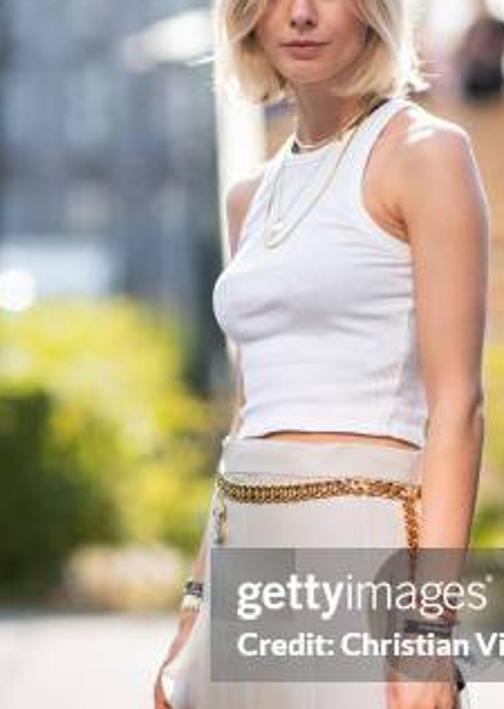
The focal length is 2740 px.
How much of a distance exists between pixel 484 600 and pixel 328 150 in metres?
0.67

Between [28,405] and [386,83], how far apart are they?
1273 centimetres

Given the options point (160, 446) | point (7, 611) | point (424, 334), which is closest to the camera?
point (424, 334)

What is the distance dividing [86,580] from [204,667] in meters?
12.3

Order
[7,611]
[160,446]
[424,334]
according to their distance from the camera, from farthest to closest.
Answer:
[160,446] > [7,611] > [424,334]

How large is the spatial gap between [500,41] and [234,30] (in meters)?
20.1

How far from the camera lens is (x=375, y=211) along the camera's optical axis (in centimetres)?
369

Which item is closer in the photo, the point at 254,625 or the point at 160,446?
the point at 254,625

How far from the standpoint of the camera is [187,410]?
1902 centimetres

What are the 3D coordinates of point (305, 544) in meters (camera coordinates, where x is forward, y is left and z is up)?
(3.69, -0.07, -0.26)

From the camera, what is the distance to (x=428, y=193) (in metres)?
3.61

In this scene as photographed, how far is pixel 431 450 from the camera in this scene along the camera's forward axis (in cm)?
355

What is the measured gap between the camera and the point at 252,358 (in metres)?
3.78

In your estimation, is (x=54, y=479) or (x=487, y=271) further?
(x=54, y=479)

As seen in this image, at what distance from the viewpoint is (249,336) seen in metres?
3.78

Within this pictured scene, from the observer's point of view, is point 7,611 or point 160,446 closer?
point 7,611

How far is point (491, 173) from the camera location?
23.0 metres

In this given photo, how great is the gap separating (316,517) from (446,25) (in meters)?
21.8

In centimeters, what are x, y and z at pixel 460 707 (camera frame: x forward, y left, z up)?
(358, -27, -46)

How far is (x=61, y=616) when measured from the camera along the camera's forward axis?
15.3m

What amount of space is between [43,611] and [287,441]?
11.9 m

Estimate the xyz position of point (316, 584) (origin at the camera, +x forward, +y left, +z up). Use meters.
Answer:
(3.69, -0.09, -0.31)

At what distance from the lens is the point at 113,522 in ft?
54.4
